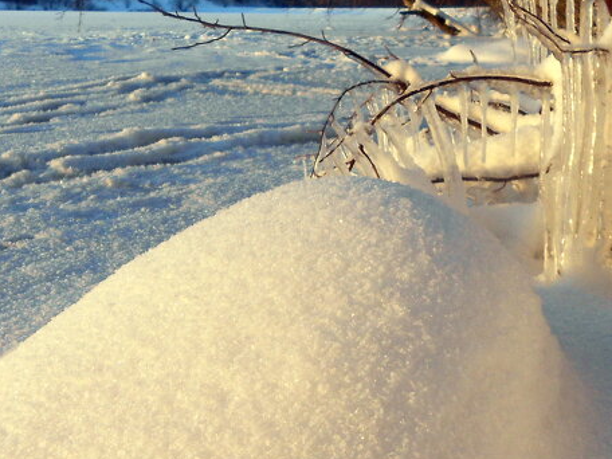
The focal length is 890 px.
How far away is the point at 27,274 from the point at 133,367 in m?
1.31

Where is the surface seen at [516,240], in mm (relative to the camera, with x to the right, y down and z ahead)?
(454, 28, 2038)

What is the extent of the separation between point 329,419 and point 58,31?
46.1 feet

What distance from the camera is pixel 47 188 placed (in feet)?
11.8

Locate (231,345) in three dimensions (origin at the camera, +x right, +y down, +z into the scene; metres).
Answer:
(-0.10, 0.16, 1.19)

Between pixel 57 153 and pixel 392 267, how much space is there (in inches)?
130

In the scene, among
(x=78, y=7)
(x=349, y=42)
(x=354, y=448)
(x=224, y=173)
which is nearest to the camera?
(x=354, y=448)

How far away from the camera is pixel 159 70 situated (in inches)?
324

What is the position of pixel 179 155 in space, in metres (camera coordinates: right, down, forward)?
(-0.64, -0.37, 4.48)

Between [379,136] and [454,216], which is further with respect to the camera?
[379,136]

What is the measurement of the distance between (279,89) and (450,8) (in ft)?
6.89

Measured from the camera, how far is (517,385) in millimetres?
1257

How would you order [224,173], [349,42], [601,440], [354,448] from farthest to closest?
[349,42] > [224,173] > [601,440] > [354,448]

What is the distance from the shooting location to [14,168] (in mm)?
4000

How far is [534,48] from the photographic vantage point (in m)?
2.28

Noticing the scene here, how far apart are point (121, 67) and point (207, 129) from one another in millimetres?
3756

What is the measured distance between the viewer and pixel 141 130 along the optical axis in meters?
4.90

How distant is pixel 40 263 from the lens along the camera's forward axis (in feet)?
8.25

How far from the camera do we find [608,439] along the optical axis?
1330 millimetres

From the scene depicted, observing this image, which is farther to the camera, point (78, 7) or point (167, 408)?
point (78, 7)

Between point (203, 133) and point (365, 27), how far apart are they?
13.6 m

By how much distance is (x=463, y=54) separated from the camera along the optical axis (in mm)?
2755

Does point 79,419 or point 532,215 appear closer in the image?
point 79,419
